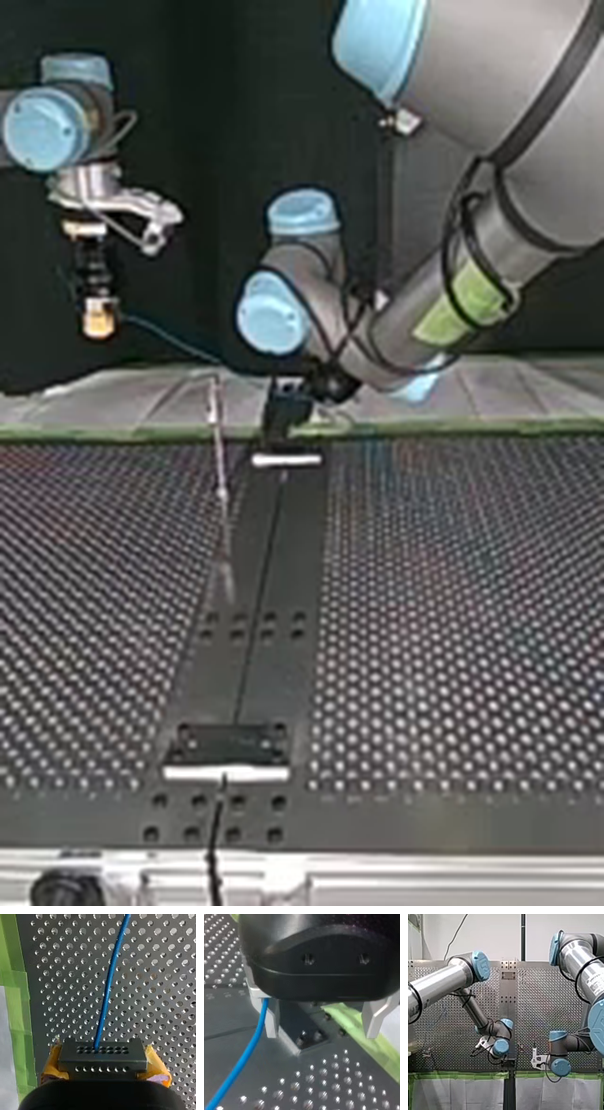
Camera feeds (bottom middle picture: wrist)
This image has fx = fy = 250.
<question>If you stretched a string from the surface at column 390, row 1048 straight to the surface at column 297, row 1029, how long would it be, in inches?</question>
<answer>Approx. 5.4 inches.</answer>
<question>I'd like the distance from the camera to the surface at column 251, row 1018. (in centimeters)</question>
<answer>Approx. 27.3 centimeters.</answer>
